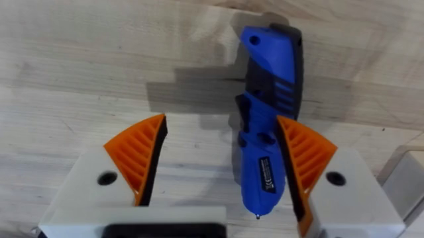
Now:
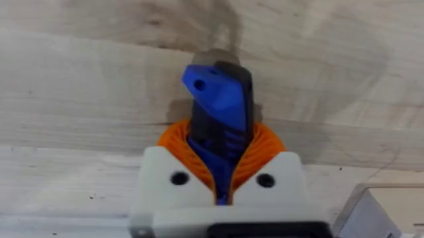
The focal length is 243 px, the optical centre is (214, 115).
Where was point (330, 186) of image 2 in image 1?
[371, 146]
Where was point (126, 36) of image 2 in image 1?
out of view
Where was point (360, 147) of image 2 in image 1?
[405, 109]
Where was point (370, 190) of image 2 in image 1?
[411, 152]
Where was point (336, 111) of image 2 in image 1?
[384, 71]
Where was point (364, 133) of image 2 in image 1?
[410, 94]
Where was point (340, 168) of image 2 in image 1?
[383, 129]
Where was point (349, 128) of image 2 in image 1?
[396, 89]
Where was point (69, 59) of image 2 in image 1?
[154, 18]
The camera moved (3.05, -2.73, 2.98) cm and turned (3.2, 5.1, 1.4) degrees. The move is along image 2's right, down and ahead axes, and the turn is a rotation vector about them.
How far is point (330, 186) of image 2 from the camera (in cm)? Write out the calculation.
Match in image 1: (371, 146)
Lens distortion: small
Corrected for the turn = (371, 146) rotated by (-3.2, -5.1, -1.4) degrees = (344, 155)
Disparity in y = 155 - 186 = -31 px
Pixels from centre = 155 - 115 = 40 px
Depth = (focal length × move down - pixels from centre × move ahead) / disparity = (243 × (-2.73) - 40 × 2.98) / (-31) = (-663.39 - 119.2) / (-31) = -782.59 / (-31) = 25.2 cm
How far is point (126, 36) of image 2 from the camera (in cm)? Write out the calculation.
Match in image 1: out of view, so can't triangulate
Estimated depth ≈ 15.7 cm
